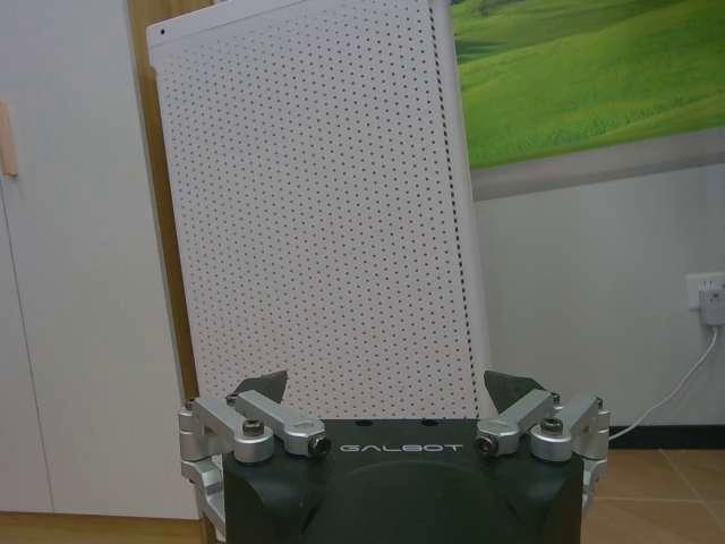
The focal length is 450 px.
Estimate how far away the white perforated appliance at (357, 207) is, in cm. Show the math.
Actual size ≈ 54.3 cm
Edge pixels: (177, 230), (470, 194)
Apparent size = sqrt((470 - 177)^2 + (230 - 194)^2) = 295 px
Depth = focal length * actual size / apparent size = 450 * 54.3 / 295 = 82.8 cm
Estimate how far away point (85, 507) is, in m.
1.001
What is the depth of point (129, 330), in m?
0.924
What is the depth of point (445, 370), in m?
0.727
